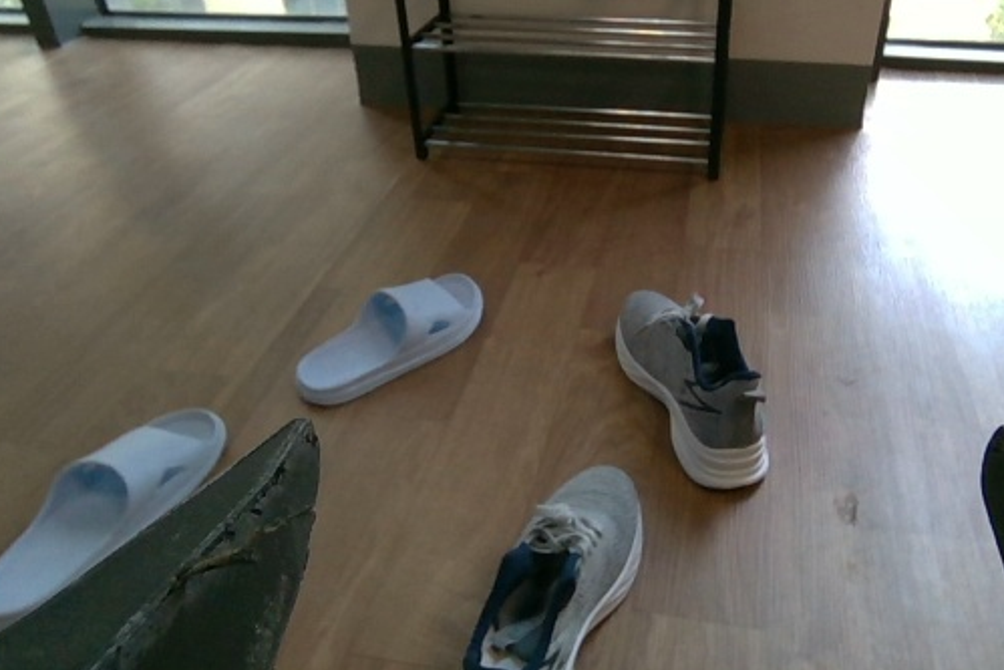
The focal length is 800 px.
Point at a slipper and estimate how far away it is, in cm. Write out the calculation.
Location: (413, 322)
Endpoints: (297, 379), (477, 289)
Apparent span = sqrt((477 - 297)^2 + (379 - 289)^2) = 201 px
Actual span: about 22.5 cm
Distance = focal length * actual span / apparent span = 800 * 22.5 / 201 = 89.6 cm
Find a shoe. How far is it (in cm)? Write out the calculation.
Location: (570, 570)
Endpoints: (494, 588), (590, 630)
Apparent span = sqrt((590 - 494)^2 + (630 - 588)^2) = 105 px
Actual span: about 7.5 cm
Distance = focal length * actual span / apparent span = 800 * 7.5 / 105 = 57.1 cm
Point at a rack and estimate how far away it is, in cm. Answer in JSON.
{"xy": [650, 135], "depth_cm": 147.1}
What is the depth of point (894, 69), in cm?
176.4
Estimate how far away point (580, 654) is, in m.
0.629
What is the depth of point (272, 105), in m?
1.647
